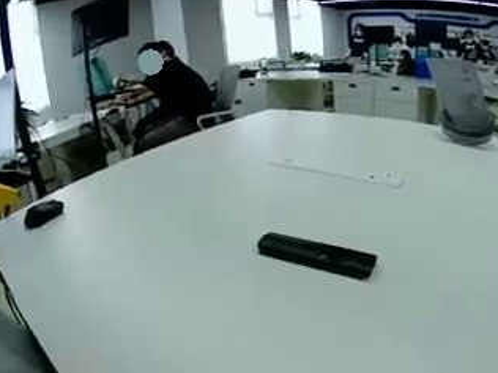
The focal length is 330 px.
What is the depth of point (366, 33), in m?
4.433
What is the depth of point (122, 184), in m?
0.731
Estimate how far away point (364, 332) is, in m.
0.302
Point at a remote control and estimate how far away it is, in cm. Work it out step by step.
Position in the image: (315, 255)
Edge pixels: (257, 243), (374, 269)
Size in pixels = √((374 − 257)² + (269 − 243)²) = 120 px
Actual size ≈ 15.2 cm
Distance from the camera = focal length × actual size ÷ size in pixels = 330 × 15.2 ÷ 120 = 41.8 cm
